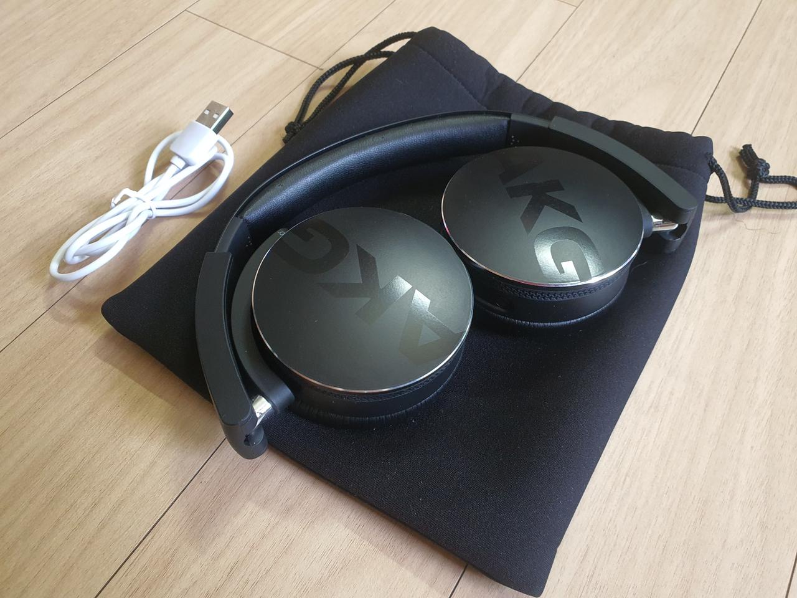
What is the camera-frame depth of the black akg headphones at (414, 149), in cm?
24.7
